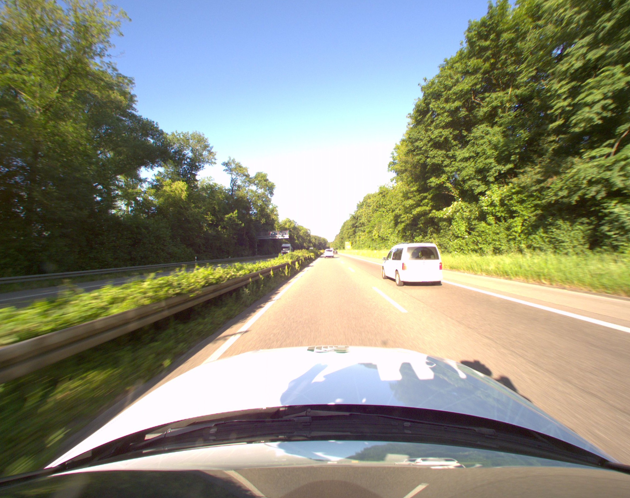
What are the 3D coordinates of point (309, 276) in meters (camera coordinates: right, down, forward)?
(-0.31, 1.58, 15.15)

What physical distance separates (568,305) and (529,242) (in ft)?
35.3

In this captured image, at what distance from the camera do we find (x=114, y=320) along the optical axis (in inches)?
132

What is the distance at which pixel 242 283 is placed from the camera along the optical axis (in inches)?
324

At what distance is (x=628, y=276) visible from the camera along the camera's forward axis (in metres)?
7.25

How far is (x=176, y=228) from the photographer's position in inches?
1430

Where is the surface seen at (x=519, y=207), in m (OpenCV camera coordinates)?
(12.93, -2.57, 15.57)

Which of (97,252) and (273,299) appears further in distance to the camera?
(97,252)

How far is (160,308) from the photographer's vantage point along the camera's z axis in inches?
163

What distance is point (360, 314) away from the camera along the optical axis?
19.4 feet

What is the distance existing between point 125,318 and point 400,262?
904 centimetres

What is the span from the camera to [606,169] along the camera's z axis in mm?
10019

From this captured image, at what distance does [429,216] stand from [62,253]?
31.2 metres

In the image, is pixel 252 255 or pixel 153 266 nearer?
pixel 153 266

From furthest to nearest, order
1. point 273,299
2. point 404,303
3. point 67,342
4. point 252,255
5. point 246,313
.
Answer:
point 252,255 > point 273,299 > point 404,303 > point 246,313 > point 67,342

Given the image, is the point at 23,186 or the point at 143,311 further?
the point at 23,186

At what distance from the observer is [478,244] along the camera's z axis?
67.6 ft

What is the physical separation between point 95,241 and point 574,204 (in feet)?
107

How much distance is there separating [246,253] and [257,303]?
183 ft

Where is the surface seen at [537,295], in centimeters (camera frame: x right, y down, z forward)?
(699, 143, 776)

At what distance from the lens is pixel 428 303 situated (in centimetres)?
685

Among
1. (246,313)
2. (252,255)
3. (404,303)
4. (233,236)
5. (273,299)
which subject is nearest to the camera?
(246,313)

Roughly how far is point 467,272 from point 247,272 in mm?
13057
